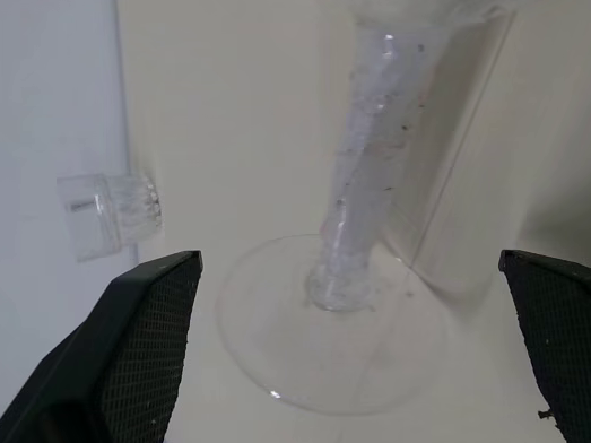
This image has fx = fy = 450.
depth check: pixel (584, 399) beyond pixel (419, 250)? Return a boolean. false
Ranking pixel (131, 146) and pixel (472, 199) by distance from the camera, which comes out farther? pixel (131, 146)
Need depth of pixel (92, 139) from the camera. 48.3 centimetres
depth from camera for pixel (132, 272) 8.0 centimetres
How far back from the lens is pixel (147, 376)? 6.9 centimetres
